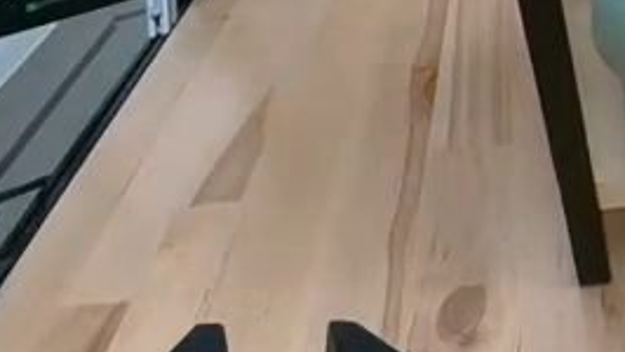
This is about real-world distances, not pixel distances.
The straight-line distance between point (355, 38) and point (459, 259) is 23.0 cm.
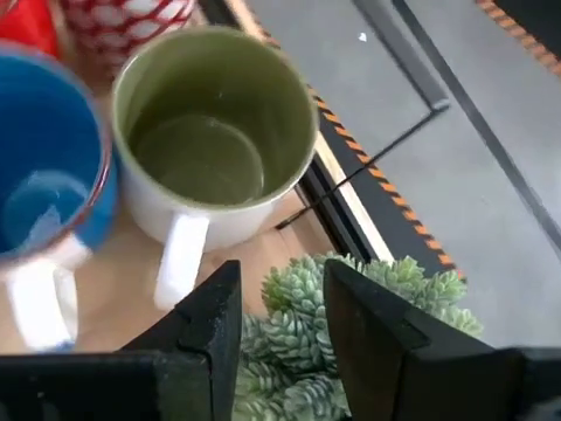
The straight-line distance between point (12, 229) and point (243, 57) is 15.9 cm.
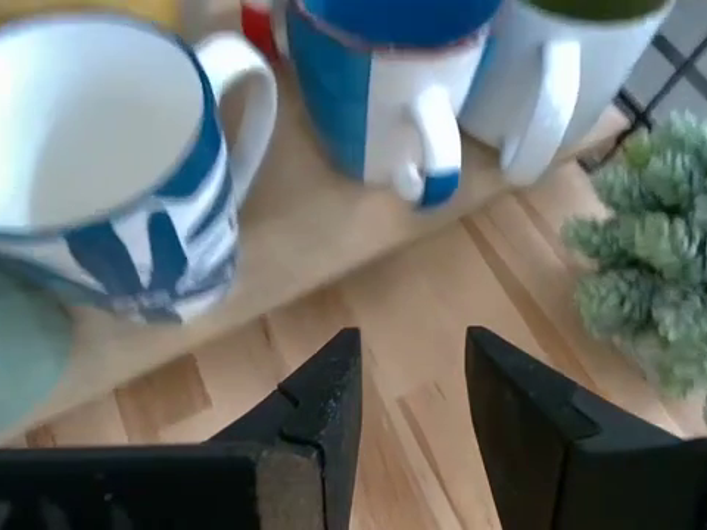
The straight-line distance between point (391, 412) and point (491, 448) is 17.5 cm.
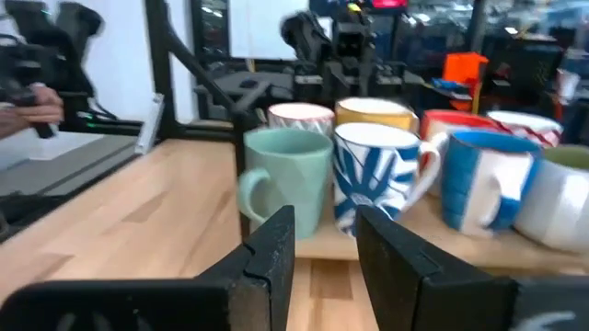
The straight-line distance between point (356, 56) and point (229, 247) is 36.0 cm.
